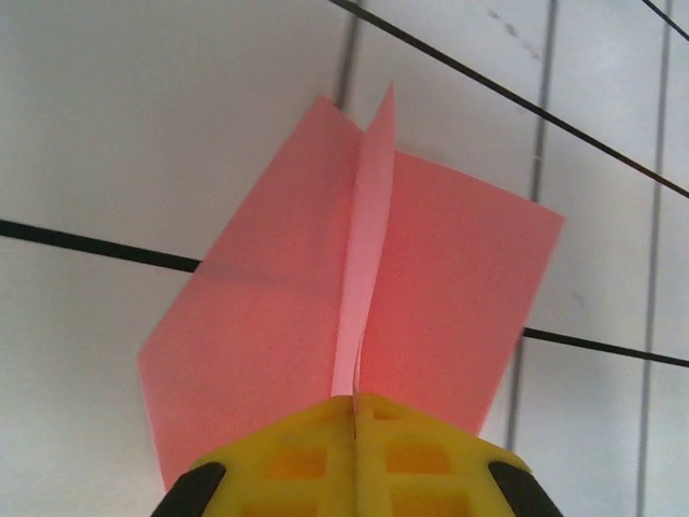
Depth comparison between pixel (234, 263) and pixel (479, 344): which is farther? -> Probably pixel (479, 344).
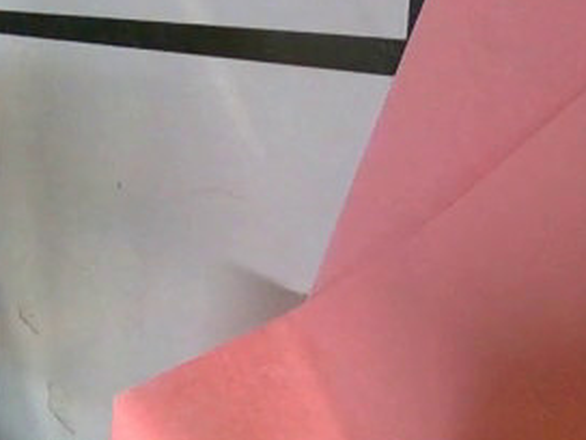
Depth comparison between pixel (67, 322) and pixel (278, 380): which is farther? -> Probably pixel (67, 322).
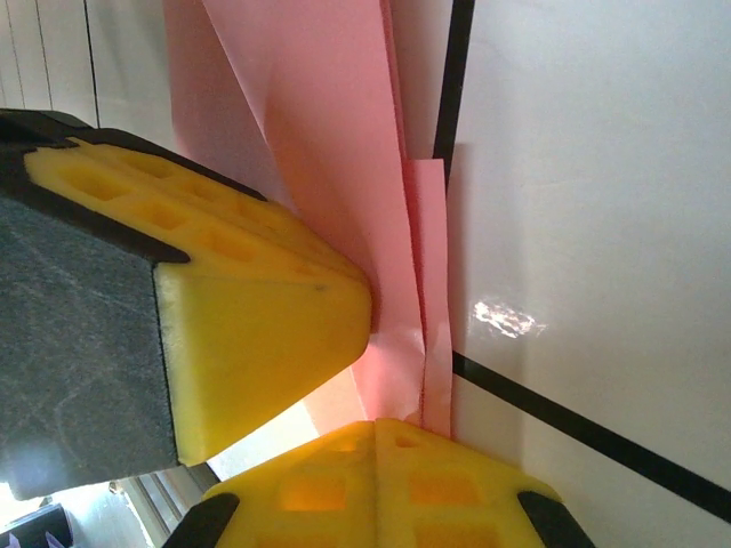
Depth comparison between pixel (391, 80) and pixel (714, 184): which is farther? -> Probably pixel (391, 80).
